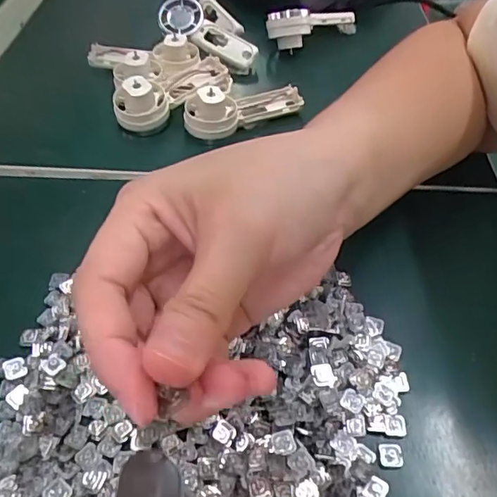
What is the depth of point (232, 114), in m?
0.36
